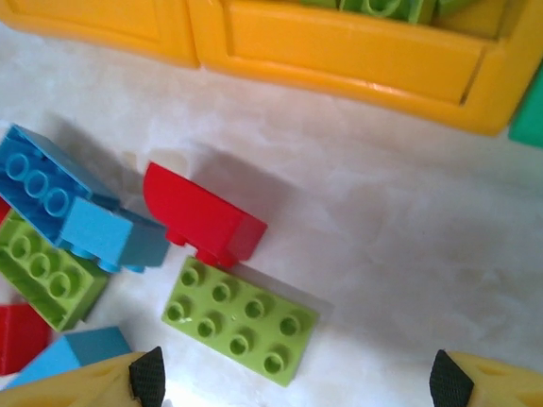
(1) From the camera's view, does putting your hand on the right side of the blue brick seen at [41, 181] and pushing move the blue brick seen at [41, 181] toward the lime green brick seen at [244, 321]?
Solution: no
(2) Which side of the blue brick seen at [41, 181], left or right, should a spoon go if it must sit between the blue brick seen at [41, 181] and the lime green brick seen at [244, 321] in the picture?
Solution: right
